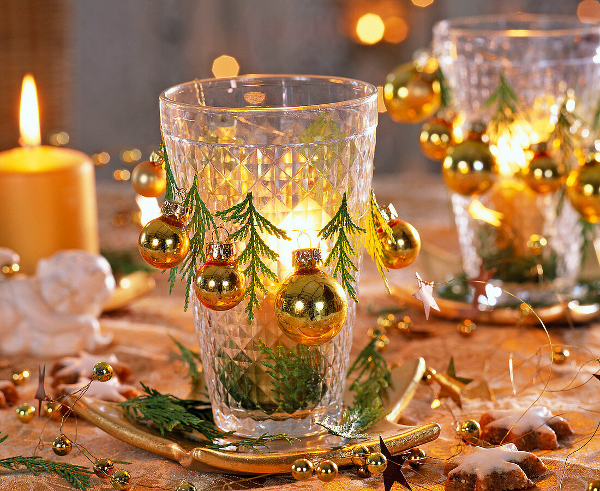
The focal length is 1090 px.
### Tell me the distance between the camera and the gold serving tray @ (x=278, y=451). [inches] Round it. Just the number.
17

### How long is the crystal glass tumbler @ (x=295, y=198) in reality in inches? Round it. Just the number.
6

### How long does the glass rim @ (x=274, y=109) measure from end to end in inches? Round it. Just the number.
3

### Before I do anything, I need to know how wide the crystal glass tumbler @ (x=295, y=198) is. [inches] Round it. Just the number.
3

### gripper aperture needed for the cedar sprig @ (x=253, y=247) in inches? Round it. Just the number.
1

### Can you estimate how long the cedar sprig @ (x=253, y=247) is in inches? Round it. Just the number.
2

